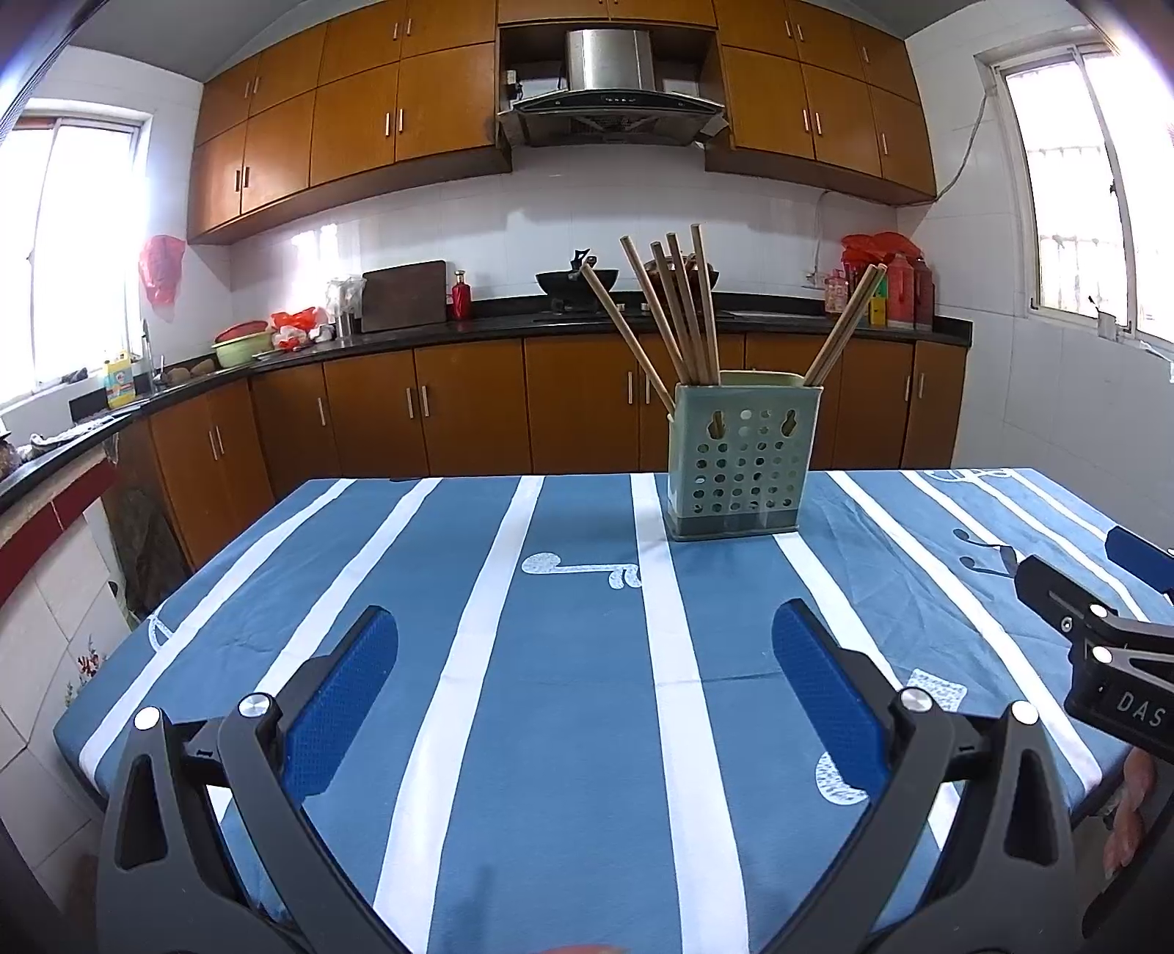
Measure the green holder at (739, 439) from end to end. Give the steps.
Real span ≈ 15.3 cm
Endpoints: (741, 535), (746, 371)
Span in pixels = √((746 - 741)² + (535 - 371)²) = 164 px
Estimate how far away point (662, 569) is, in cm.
36.1
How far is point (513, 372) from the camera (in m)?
1.463
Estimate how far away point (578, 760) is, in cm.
19.8
